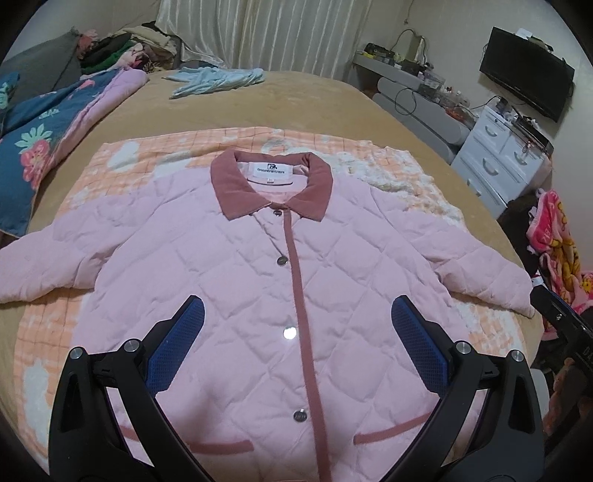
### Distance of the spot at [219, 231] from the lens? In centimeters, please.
Estimated at 31.7 centimeters.

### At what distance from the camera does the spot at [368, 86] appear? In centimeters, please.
Roughly 220.4 centimeters from the viewpoint.

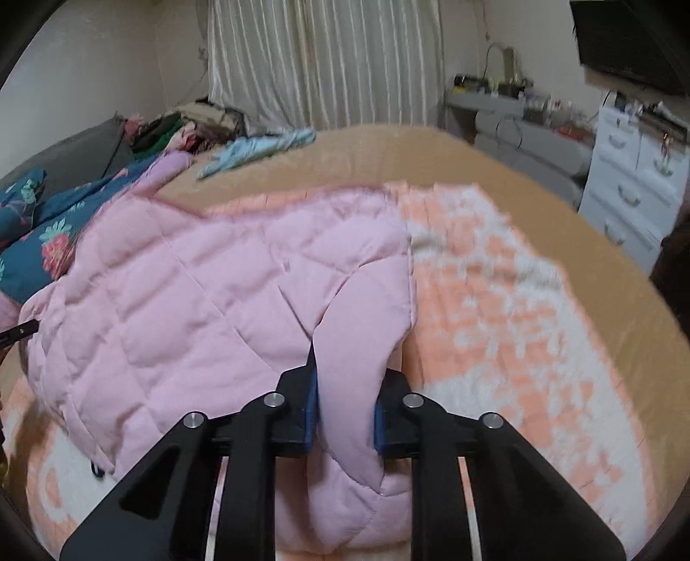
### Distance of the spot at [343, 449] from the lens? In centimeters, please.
Estimated at 8.4 centimeters.

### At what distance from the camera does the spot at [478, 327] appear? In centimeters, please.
Roughly 23.1 centimeters from the viewpoint.

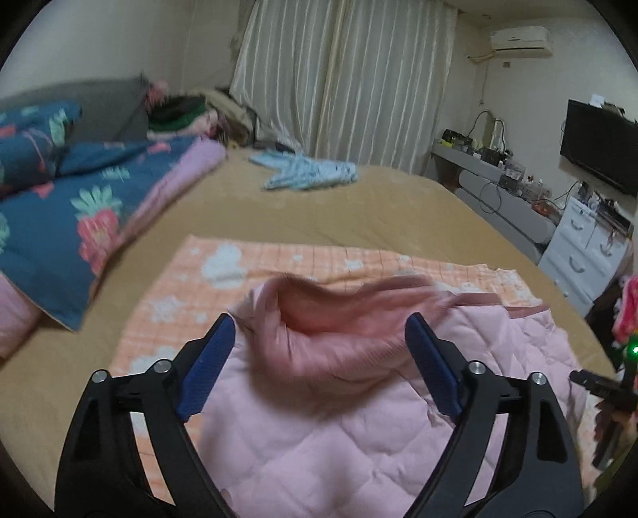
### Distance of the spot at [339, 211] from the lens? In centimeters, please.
Estimated at 79.4 centimeters.

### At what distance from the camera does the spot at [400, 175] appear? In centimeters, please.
Roughly 144.4 centimeters from the viewpoint.

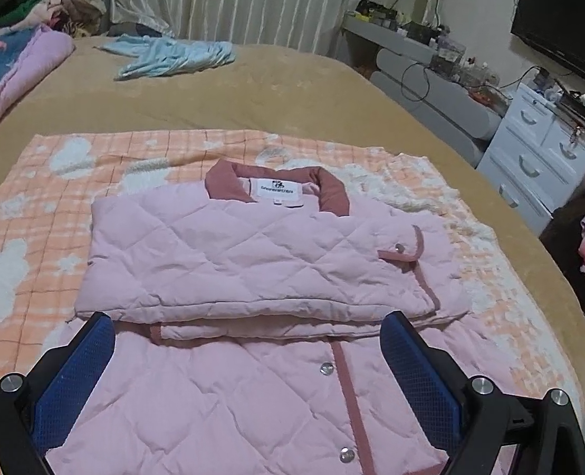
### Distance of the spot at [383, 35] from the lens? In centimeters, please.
Estimated at 203.9 centimeters.

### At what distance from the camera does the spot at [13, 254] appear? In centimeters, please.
Roughly 32.4 centimeters from the viewpoint.

